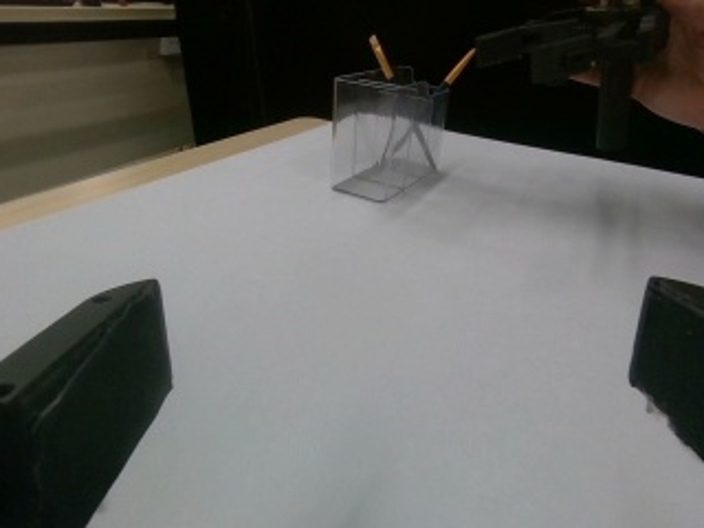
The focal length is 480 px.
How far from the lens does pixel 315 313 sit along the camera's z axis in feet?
0.928

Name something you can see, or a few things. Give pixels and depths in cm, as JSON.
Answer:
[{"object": "box", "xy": [390, 137], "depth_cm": 40.6}]

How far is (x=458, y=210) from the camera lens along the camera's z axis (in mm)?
430

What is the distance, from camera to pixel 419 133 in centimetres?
44.7

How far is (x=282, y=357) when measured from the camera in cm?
24.8

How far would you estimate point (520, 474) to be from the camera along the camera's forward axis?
19.5cm

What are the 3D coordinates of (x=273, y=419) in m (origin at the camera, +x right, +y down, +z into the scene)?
(-0.035, 0.069, 0.212)

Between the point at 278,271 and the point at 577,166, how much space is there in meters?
0.415

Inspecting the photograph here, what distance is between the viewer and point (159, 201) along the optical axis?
40.9 cm

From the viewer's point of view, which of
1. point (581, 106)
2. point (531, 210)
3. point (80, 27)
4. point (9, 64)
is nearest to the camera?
point (531, 210)

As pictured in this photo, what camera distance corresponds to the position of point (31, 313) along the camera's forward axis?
26.7cm

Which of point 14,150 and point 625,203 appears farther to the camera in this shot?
point 14,150

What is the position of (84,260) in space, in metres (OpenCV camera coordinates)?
(-0.180, -0.002, 0.319)

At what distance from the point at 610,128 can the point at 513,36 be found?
0.362 ft

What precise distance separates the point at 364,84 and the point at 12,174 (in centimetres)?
138.7

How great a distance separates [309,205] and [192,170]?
143 millimetres

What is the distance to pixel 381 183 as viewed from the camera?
0.426 m
